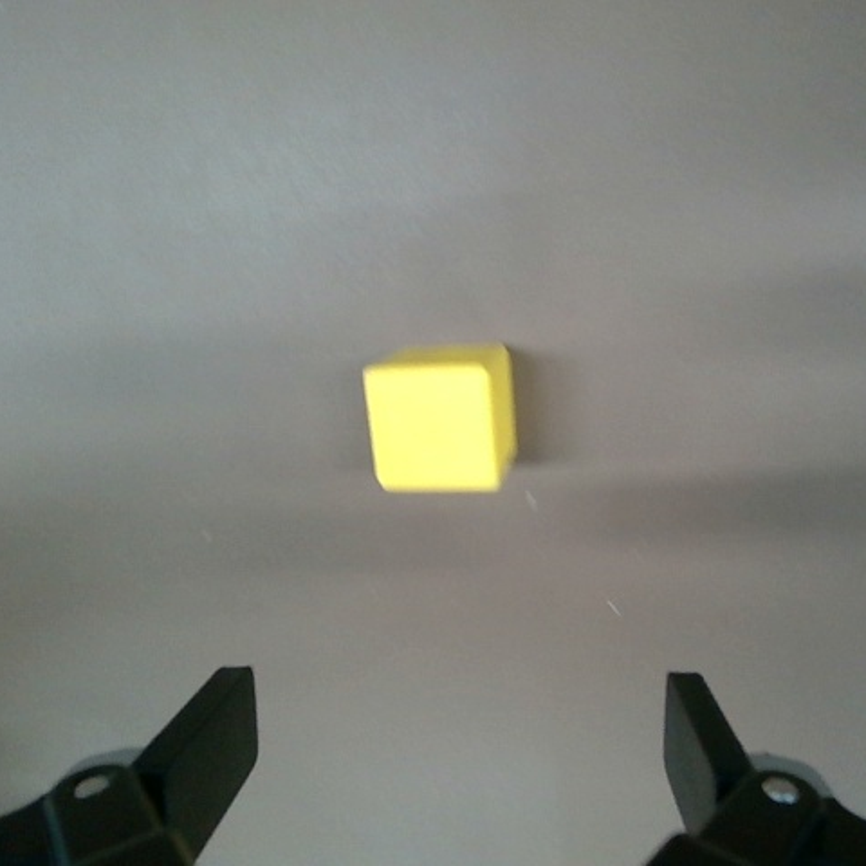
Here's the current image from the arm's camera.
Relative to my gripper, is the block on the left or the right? left
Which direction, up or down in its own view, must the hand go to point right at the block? up
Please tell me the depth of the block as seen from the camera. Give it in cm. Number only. 26.6
